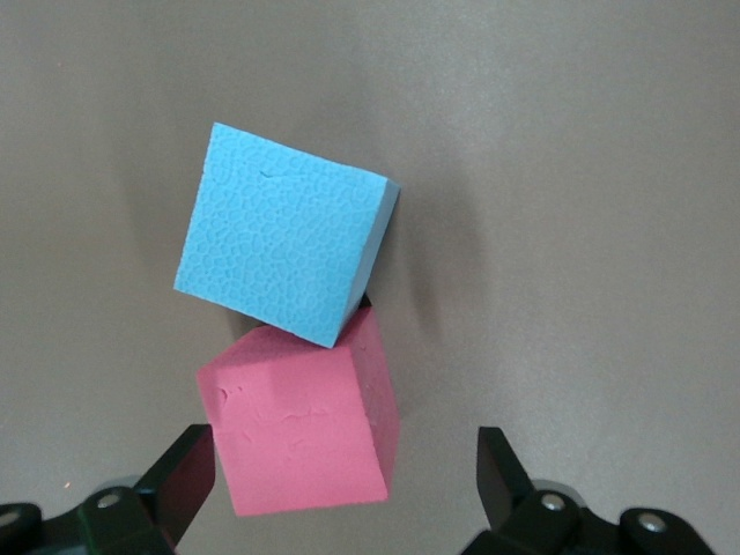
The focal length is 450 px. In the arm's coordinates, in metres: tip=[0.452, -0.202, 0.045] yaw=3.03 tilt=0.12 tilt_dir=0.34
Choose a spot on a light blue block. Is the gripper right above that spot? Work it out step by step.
Light blue block: pixel (282, 250)
Where the gripper would land: (345, 451)
Error right in the image ≈ -0.016 m
Error up in the image ≈ 0.075 m
Image right, in the arm's axes = (cos(yaw), sin(yaw)) = (cos(3.03), sin(3.03)) = (-0.994, 0.111)
Image up, in the arm's axes = (-sin(yaw), cos(yaw)) = (-0.111, -0.994)
Move = error right × image right + error up × image up = -0.016 × (-0.994, 0.111) + 0.075 × (-0.111, -0.994) = (0.008, -0.076) m
Goal = tip + move = (0.452, -0.202) + (0.008, -0.076) = (0.460, -0.278) m
Length of the move = √(0.008² + (-0.076)²) = 0.076 m
Lined up (within 0.02 m)? 0.076 ≥ 0.02, so no
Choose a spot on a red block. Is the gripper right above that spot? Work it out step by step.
Red block: pixel (304, 428)
Where the gripper would land: (345, 451)
Error right in the image ≈ -0.013 m
Error up in the image ≈ 0.012 m
Image right, in the arm's axes = (cos(yaw), sin(yaw)) = (cos(3.03), sin(3.03)) = (-0.994, 0.111)
Image up, in the arm's axes = (-sin(yaw), cos(yaw)) = (-0.111, -0.994)
Move = error right × image right + error up × image up = -0.013 × (-0.994, 0.111) + 0.012 × (-0.111, -0.994) = (0.012, -0.013) m
Goal = tip + move = (0.452, -0.202) + (0.012, -0.013) = (0.464, -0.215) m
Length of the move = √(0.012² + (-0.013)²) = 0.018 m
Lined up (within 0.02 m)? 0.018 < 0.02, so yes
